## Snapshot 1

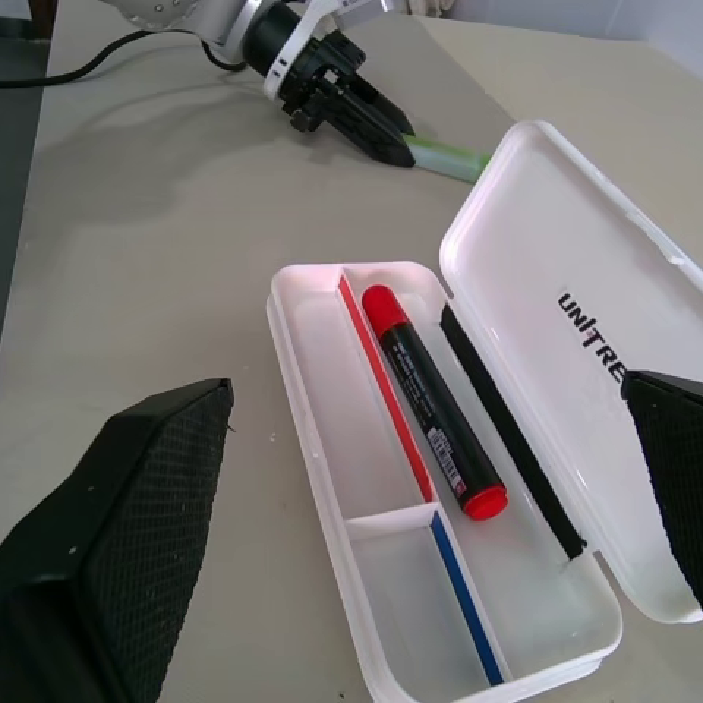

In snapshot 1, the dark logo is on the right.
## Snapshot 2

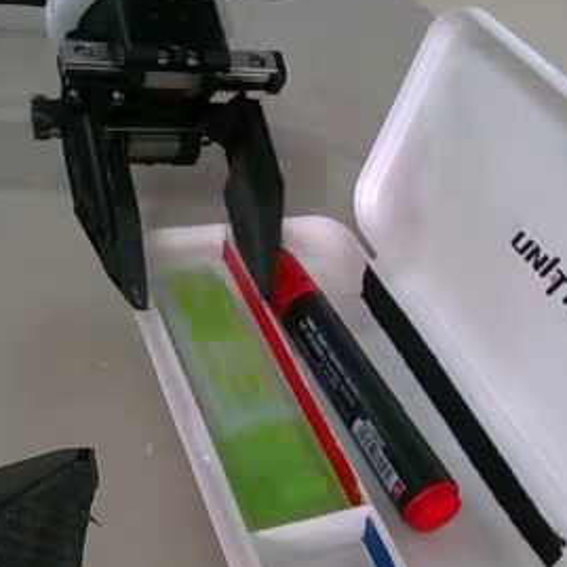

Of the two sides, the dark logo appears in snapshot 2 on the right.
